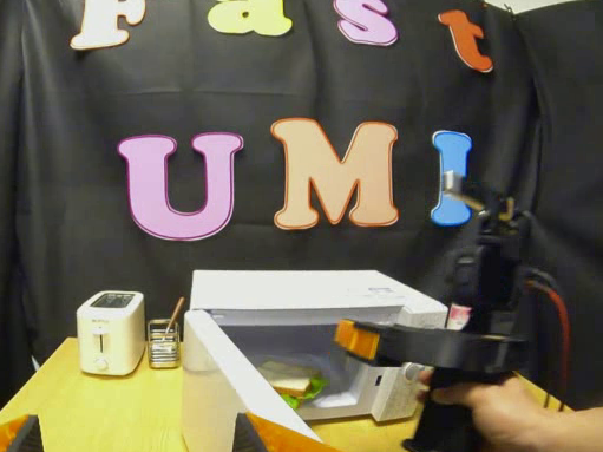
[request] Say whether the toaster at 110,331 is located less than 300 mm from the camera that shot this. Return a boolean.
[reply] False
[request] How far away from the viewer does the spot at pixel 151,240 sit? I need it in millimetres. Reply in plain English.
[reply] Roughly 843 mm from the viewpoint.
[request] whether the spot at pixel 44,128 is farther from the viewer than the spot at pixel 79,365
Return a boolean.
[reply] True
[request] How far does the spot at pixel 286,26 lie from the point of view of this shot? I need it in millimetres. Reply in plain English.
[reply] Roughly 926 mm from the viewpoint.
